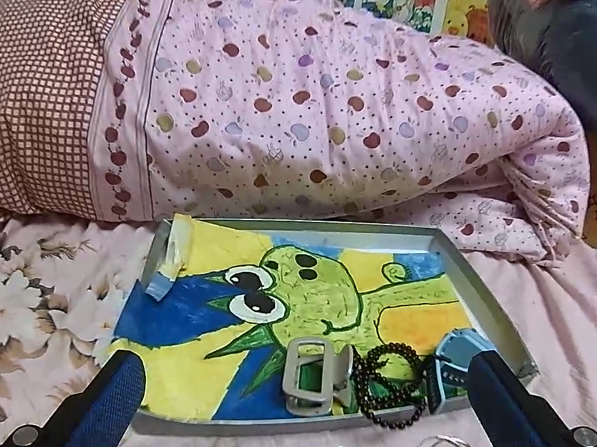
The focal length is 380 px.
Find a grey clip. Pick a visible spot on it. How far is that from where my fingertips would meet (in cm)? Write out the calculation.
Where the fingertips would meet: pixel (301, 344), depth ≈ 13.1 cm
Grey clip: pixel (336, 365), depth ≈ 27.9 cm
Ahead = object depth - fingertip depth = 27.9 - 13.1 = 14.8 cm
Right of the fingertips ≈ 2.6 cm
Down from the fingertips ≈ 5.6 cm
Straight-line distance = √(ahead² + right² + down²) = √(14.8² + 2.6² + 5.6²) = 16.0 cm
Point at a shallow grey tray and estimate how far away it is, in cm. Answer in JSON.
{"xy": [485, 312], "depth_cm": 38.3}
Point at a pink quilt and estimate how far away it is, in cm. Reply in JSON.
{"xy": [114, 93], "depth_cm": 35.5}
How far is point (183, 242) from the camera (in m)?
0.40
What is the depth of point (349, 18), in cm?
47.8
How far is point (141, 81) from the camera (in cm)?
36.3
